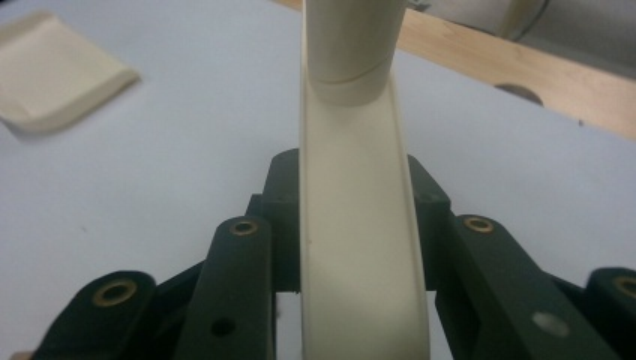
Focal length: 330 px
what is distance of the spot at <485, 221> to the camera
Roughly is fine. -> 8 centimeters.
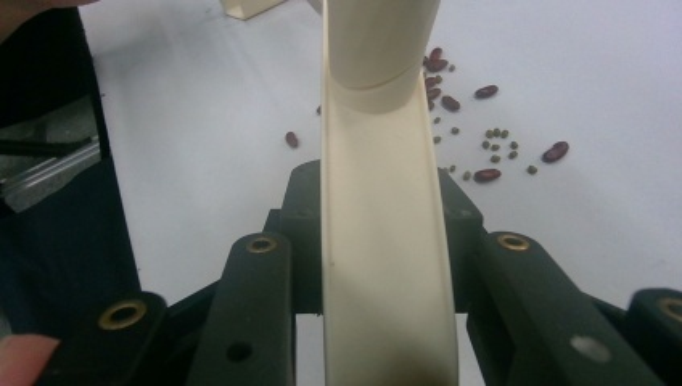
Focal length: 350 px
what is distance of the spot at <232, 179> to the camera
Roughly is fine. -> 26 centimeters.
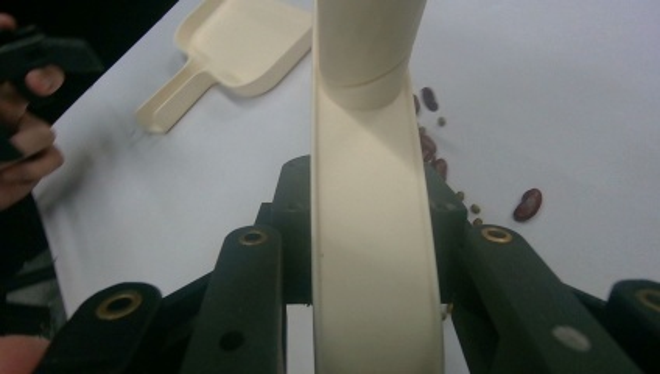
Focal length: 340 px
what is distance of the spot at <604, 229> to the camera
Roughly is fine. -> 15 centimeters.
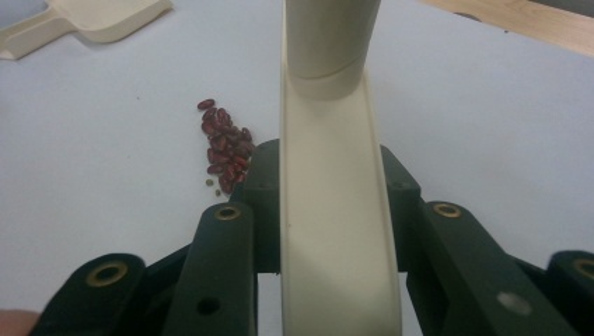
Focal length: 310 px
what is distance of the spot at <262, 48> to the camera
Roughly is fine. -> 32 centimeters.
